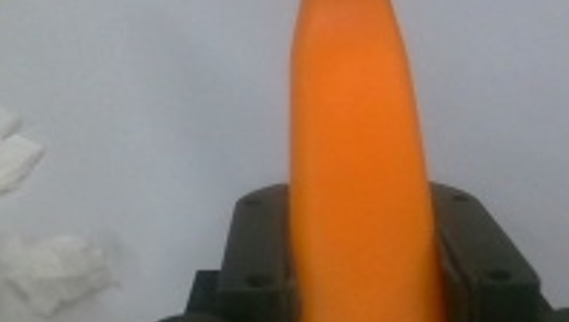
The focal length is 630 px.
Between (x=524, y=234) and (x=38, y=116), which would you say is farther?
(x=38, y=116)

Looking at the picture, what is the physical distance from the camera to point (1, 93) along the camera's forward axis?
22.6cm

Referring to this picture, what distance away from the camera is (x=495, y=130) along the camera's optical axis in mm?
207

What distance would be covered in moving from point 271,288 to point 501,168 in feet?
0.465

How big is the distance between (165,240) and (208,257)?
1.5cm

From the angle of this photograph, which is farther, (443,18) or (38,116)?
(443,18)

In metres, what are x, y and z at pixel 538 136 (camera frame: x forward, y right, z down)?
(0.205, 0.084, -0.008)

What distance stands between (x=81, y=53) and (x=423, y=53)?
127 millimetres

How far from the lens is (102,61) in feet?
0.771

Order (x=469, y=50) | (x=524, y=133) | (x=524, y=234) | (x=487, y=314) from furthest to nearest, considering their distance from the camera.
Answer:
(x=469, y=50) > (x=524, y=133) > (x=524, y=234) > (x=487, y=314)

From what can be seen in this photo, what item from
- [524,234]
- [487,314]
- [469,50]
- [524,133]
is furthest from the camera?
[469,50]

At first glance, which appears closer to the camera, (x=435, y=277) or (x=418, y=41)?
(x=435, y=277)

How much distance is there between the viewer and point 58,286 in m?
0.171

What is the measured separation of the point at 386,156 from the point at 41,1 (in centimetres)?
22.1

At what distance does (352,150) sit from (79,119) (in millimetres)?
159

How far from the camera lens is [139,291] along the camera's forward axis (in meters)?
0.174

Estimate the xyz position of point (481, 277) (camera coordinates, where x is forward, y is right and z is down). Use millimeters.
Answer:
(73, 23, 14)

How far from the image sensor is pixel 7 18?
253mm

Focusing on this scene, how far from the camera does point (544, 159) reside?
19.8 centimetres

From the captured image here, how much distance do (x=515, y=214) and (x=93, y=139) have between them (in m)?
0.138

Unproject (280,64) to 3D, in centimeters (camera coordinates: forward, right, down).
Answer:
(23.0, -0.1, -3.5)

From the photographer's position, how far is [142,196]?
195 millimetres

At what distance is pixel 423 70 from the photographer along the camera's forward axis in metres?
0.226
